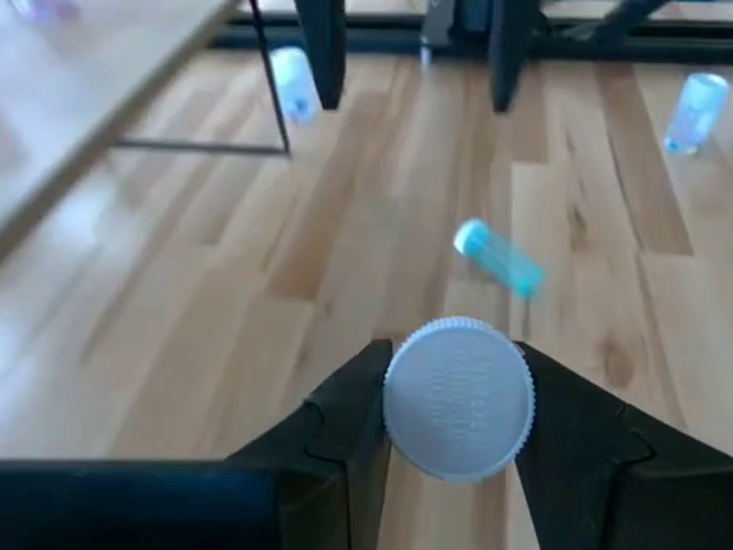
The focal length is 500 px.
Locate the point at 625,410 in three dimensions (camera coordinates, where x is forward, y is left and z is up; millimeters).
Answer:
(70, -38, -20)

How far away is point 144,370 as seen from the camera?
1.062ft

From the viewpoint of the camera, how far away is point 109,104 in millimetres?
255

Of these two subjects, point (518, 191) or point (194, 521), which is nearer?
point (194, 521)

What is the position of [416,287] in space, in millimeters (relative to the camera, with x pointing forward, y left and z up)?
(346, -35, -9)

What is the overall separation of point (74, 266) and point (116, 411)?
5.67 inches

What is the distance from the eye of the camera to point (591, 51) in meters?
0.536

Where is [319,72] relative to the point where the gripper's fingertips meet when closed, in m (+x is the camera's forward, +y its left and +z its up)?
(0.038, 0.033, 0.079)

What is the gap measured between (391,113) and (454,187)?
0.134m

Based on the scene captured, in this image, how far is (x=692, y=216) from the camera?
36.4cm

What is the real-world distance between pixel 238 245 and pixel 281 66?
187mm

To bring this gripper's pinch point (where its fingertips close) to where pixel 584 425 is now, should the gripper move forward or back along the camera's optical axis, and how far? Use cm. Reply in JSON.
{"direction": "back", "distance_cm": 4.1}

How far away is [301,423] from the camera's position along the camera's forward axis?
6.8 cm

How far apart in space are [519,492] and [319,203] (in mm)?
268

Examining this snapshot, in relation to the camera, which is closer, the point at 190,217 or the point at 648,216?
the point at 648,216

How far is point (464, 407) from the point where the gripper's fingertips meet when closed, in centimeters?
2.4

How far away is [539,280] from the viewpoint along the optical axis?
0.329 meters

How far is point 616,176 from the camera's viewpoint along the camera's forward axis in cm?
40.5

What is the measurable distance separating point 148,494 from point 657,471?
0.052m

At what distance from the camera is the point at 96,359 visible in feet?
1.092

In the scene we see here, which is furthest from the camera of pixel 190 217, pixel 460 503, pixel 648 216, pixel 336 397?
pixel 190 217

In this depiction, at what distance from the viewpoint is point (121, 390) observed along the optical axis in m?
0.315

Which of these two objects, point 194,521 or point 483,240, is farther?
point 483,240

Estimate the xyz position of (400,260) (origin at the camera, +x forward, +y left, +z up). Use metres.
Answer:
(0.364, -0.026, 0.011)

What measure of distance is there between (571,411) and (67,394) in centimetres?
33.0

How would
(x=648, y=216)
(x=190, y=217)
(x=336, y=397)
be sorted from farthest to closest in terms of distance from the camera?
(x=190, y=217) > (x=648, y=216) > (x=336, y=397)

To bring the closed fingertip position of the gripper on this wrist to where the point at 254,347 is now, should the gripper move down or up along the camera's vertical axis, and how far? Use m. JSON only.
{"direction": "down", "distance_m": 0.027}
